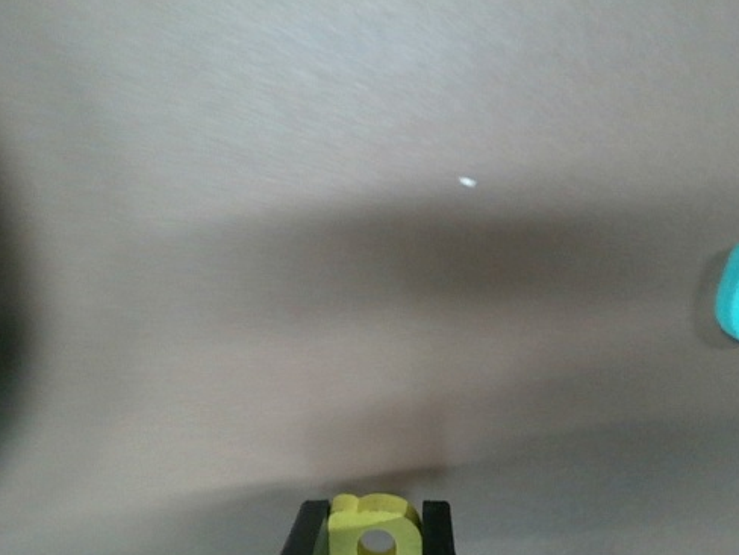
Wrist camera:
What's the camera depth reading for pixel column 114, row 164?
Answer: about 14.9 centimeters
If you stretched a string from pixel column 620, row 282 straight to pixel column 558, row 196, how long would it be?
Answer: about 2.7 centimeters
Depth to pixel column 556, row 46, please.
Answer: about 13.4 centimeters
the depth at pixel column 465, row 241?
Answer: about 14.5 centimeters
How far away from the viewer does pixel column 565, row 525 sit?
Answer: about 16.0 centimeters
Along the viewing direction, how far away is pixel column 620, row 282?
Answer: about 14.4 centimeters
